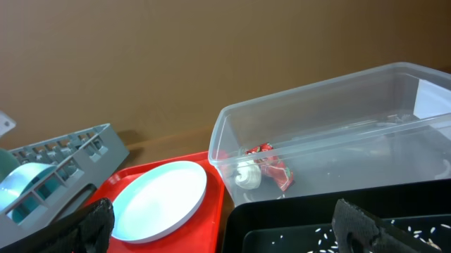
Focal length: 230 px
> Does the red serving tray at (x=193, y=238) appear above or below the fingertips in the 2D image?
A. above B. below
B
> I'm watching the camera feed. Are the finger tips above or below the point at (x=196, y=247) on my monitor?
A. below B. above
B
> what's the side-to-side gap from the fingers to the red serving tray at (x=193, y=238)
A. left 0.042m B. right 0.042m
A
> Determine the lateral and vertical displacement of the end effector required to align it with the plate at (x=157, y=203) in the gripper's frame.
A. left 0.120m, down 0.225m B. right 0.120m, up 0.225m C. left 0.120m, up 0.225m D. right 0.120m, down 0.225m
A
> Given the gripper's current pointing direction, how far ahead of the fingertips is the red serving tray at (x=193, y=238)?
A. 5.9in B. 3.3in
A
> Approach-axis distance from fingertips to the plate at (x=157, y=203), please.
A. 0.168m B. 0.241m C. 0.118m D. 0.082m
B
